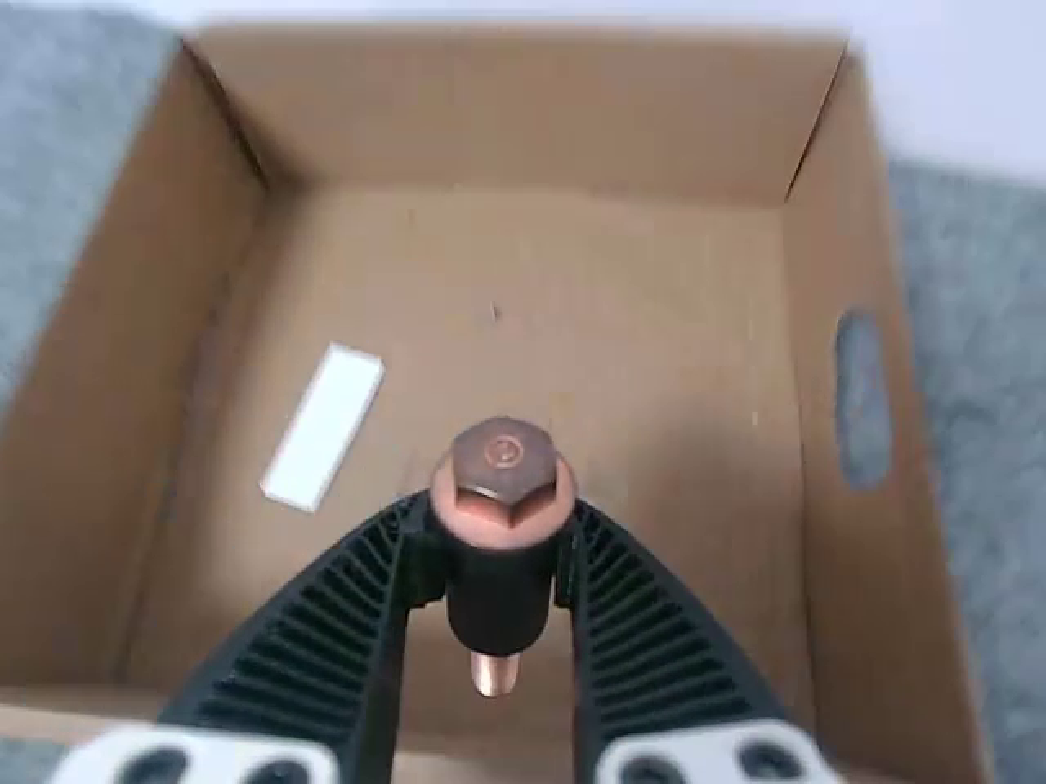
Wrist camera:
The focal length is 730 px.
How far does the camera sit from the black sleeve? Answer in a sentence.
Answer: The estimated depth of the black sleeve from the camera is 119 mm.
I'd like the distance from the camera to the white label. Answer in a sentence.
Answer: The camera is separated from the white label by 224 mm.
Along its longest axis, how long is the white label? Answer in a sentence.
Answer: From one end to the other, the white label is roughly 52 mm.
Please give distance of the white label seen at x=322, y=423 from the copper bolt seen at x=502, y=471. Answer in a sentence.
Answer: The actual distance between the white label and the copper bolt is close to 130 mm.
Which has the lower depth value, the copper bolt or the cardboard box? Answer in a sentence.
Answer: In this photo, of the copper bolt and the cardboard box, the one closer to the camera is the copper bolt.
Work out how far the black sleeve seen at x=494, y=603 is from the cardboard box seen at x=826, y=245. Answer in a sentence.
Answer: The real-world distance between the black sleeve and the cardboard box is approximately 153 mm.
